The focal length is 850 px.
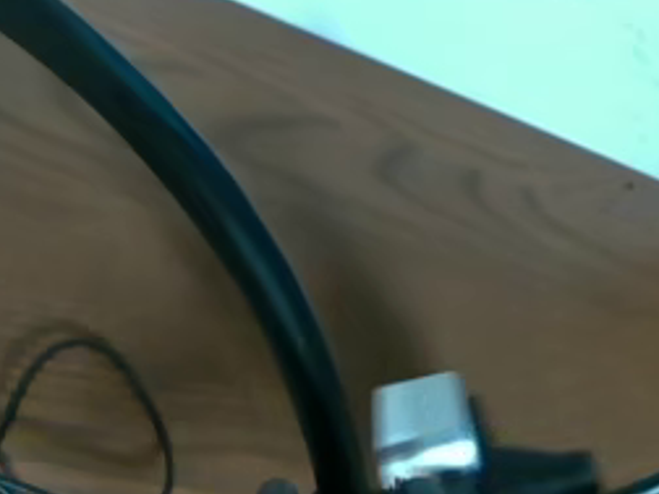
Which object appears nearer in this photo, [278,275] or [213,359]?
[278,275]

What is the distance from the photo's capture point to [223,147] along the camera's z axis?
0.537m

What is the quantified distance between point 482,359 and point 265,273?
569mm

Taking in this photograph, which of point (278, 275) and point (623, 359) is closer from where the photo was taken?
point (278, 275)

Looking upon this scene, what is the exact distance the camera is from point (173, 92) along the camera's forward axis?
0.526 meters

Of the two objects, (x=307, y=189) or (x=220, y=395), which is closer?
(x=220, y=395)

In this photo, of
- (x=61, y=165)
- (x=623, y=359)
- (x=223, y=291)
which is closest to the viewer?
(x=61, y=165)

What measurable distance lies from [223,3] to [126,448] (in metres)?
0.300

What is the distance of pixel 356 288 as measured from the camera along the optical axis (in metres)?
0.574

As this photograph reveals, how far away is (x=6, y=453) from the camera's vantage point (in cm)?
40.4

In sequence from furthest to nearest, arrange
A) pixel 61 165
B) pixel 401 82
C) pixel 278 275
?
1. pixel 401 82
2. pixel 61 165
3. pixel 278 275

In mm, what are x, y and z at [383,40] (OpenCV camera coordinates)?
(40, -155, 632)

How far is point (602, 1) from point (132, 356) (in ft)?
1.330

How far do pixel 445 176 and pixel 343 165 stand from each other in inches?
4.14

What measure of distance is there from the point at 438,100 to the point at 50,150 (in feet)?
1.106

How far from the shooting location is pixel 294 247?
0.550 meters

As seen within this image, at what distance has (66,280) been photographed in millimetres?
448

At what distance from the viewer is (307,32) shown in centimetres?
61.7

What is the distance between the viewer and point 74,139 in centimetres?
47.5

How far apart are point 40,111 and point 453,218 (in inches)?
12.75

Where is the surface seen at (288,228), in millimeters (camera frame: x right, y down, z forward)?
(-26, -12, 553)

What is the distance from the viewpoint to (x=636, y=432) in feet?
2.401

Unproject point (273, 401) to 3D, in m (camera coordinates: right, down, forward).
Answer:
(-0.033, 0.091, 0.508)
